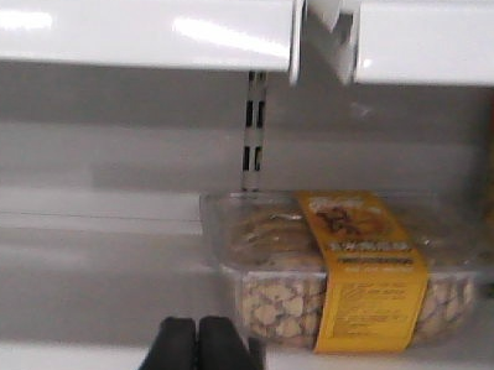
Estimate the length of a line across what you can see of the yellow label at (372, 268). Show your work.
True size ≈ 7.6 cm
Endpoints: (327, 274), (425, 263)
Apparent size = √((425 - 327)² + (274 - 263)²) = 99 px
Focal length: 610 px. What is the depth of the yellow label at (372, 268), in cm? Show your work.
Distance = focal length · true size / apparent size = 610 · 7.6 / 99 = 46.8 cm
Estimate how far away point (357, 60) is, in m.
0.225
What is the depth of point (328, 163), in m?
0.640
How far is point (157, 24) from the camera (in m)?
0.247
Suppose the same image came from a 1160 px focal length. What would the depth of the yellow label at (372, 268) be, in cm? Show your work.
Distance = focal length · true size / apparent size = 1160 · 7.6 / 99 = 89.1 cm
